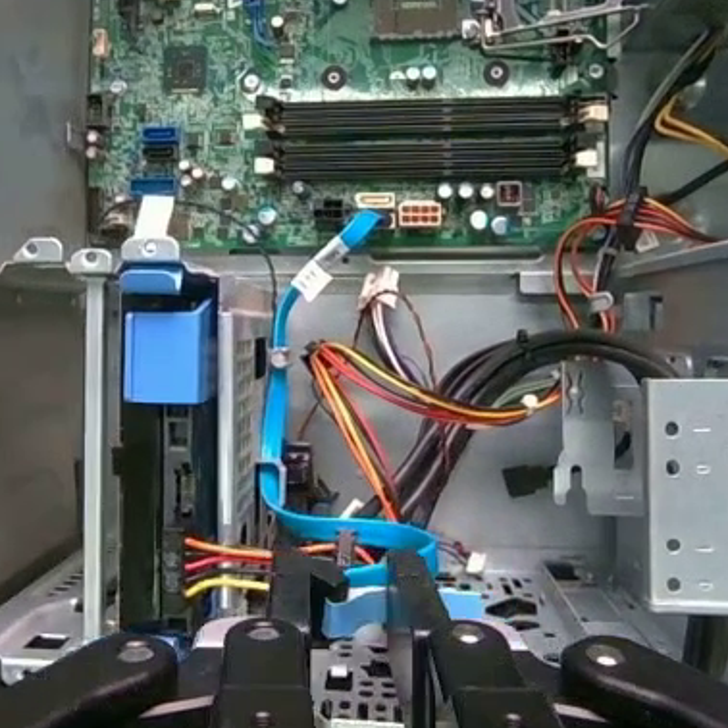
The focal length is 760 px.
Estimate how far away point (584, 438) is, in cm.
29.9
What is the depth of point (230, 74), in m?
0.37
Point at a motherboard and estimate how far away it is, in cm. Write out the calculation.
Pixel: (355, 14)
Edge pixels: (91, 34), (623, 34)
Size in the image = 623 - 91 = 532 px
Physical size ≈ 24.7 cm
Depth = focal length · physical size / size in the image = 760 · 24.7 / 532 = 35.3 cm
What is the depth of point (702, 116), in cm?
34.9
